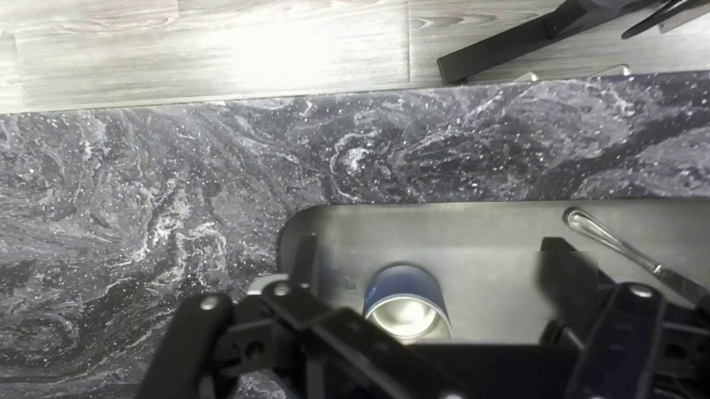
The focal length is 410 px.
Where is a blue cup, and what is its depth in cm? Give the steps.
Position in the image: (404, 277)
Edges: (363, 308), (443, 299)
Size in pixels = sqrt((443 - 363)^2 + (308 - 299)^2) = 81 px
Actual size: about 8.4 cm
Distance = focal length * actual size / size in pixels = 410 * 8.4 / 81 = 42.5 cm
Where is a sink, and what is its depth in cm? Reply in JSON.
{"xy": [483, 229], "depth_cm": 45.0}
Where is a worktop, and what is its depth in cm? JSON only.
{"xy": [432, 147], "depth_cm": 31.1}
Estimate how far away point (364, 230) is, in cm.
46.6
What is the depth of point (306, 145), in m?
0.324
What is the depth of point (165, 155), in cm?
34.4
